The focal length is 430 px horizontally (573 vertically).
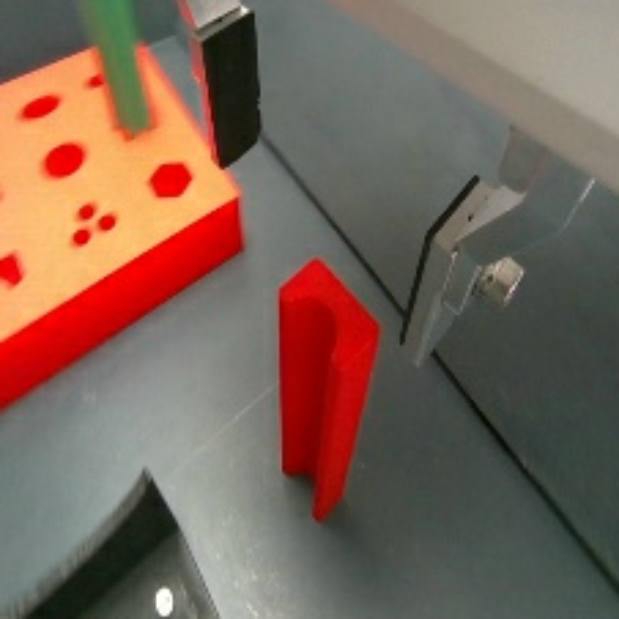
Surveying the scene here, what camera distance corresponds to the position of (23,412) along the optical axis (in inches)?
12.06

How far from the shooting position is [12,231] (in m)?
0.32

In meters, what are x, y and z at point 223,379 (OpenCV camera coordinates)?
(-0.066, 0.040, 0.325)

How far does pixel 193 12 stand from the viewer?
0.401ft

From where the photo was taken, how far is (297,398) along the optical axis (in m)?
0.23

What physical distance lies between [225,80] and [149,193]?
9.05 inches

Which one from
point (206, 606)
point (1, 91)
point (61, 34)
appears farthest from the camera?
point (61, 34)

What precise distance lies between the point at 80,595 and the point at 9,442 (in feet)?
0.39

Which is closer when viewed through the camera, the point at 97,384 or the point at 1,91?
the point at 97,384

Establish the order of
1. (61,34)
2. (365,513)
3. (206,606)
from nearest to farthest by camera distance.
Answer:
(206,606) → (365,513) → (61,34)

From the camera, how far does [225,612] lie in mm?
256

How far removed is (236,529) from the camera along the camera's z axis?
10.89 inches

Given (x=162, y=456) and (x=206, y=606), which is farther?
(x=162, y=456)

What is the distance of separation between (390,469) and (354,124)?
0.22 meters

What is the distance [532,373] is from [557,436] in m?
0.03

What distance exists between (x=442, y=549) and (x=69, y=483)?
0.823ft

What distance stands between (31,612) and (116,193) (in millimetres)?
227

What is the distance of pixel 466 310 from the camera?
320 mm

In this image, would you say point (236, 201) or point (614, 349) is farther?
point (236, 201)

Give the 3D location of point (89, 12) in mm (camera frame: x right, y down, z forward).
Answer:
(-162, -164, 308)

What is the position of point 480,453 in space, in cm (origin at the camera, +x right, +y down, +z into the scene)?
(12.2, 7.7, 30.6)

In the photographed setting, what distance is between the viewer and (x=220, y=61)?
0.13m

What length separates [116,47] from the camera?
12.70 inches
